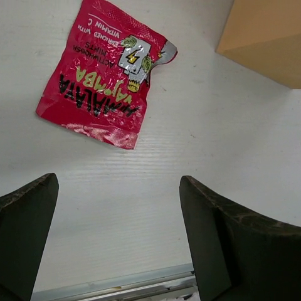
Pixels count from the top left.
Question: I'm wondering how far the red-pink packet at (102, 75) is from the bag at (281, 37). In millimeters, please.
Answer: Around 131mm.

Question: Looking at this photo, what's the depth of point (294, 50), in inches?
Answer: It's 7.5in away.

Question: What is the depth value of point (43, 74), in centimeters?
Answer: Looks like 19.1cm.

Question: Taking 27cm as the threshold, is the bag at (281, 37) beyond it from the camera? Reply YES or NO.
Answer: NO

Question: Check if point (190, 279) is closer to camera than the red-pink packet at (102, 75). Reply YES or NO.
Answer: NO

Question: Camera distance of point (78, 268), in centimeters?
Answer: 24.4cm, roughly.

